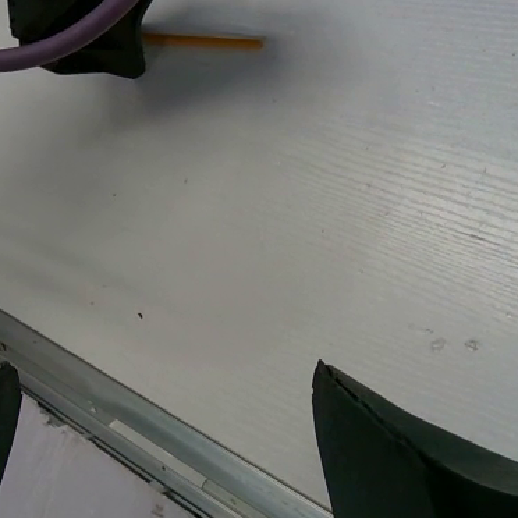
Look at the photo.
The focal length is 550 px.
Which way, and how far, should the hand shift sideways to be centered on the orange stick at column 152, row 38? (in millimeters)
20mm to the left

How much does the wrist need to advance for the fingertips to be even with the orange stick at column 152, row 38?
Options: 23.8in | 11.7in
11.7in

